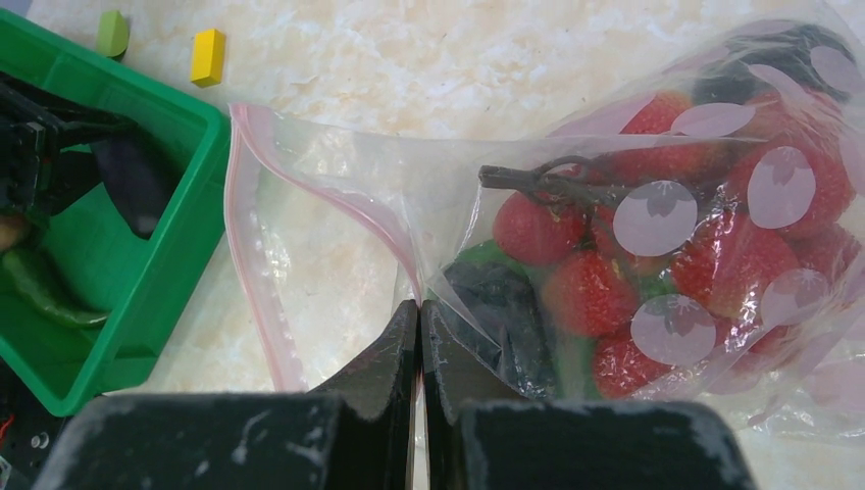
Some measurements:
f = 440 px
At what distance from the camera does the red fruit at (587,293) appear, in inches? Along the camera's viewing axis, the red fruit at (587,293) is 7.1 in out.
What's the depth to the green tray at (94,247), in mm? The z-distance from the camera to the green tray at (94,247) is 416 mm.
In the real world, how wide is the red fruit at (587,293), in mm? The red fruit at (587,293) is roughly 33 mm across.
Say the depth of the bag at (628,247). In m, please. The distance between the lens and the bag at (628,247) is 0.175 m.
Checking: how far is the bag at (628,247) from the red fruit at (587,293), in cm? The direct distance between the bag at (628,247) and the red fruit at (587,293) works out to 2.5 cm.
